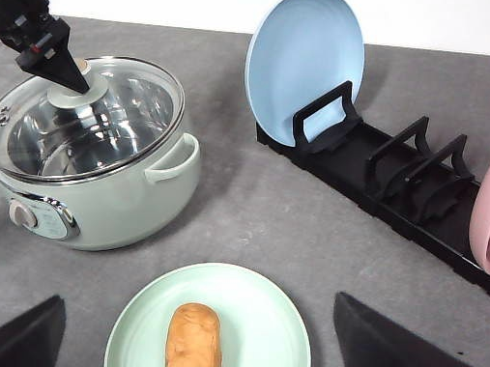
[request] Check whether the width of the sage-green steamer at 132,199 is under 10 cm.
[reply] No.
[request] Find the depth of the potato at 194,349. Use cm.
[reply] 39.7
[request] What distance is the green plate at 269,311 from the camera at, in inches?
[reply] 18.0
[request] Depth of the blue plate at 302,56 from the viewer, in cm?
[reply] 59.3
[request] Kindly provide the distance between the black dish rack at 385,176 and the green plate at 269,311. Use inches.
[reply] 9.4
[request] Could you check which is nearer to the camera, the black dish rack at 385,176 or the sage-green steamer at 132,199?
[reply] sage-green steamer
